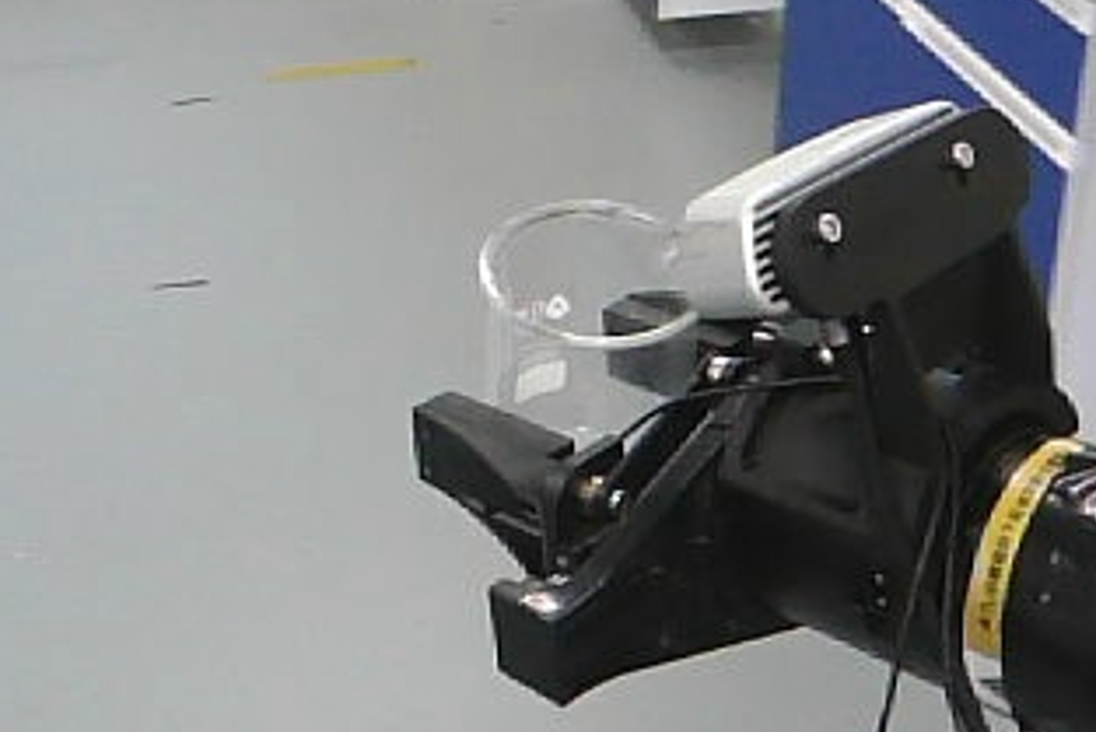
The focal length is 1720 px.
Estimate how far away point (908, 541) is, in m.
0.331
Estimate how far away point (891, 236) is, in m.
0.333
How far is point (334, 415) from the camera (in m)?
2.181
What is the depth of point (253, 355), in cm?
229.3
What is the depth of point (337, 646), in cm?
185.6
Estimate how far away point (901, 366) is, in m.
0.332
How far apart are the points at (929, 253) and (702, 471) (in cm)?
6.8
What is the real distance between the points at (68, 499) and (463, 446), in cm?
176.8
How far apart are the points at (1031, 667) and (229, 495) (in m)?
1.852
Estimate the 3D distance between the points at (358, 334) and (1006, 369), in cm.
198.7
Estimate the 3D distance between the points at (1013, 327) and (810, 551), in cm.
6.3
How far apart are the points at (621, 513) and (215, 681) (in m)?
1.557
